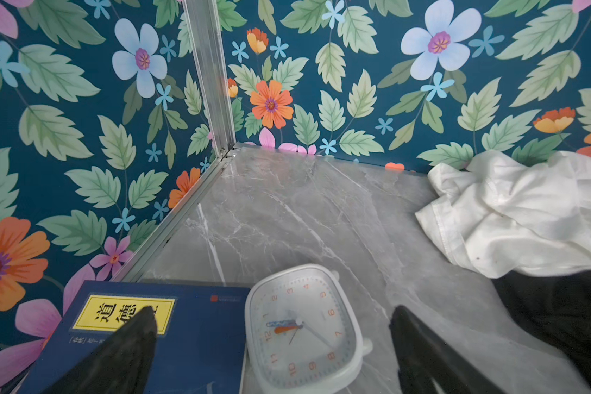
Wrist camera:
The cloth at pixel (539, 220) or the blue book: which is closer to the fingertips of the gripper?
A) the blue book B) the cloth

A

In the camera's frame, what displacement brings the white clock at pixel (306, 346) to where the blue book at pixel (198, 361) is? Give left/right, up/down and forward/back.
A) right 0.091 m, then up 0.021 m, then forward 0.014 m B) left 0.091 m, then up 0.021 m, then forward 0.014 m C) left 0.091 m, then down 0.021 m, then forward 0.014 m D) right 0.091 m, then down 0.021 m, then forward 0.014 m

C

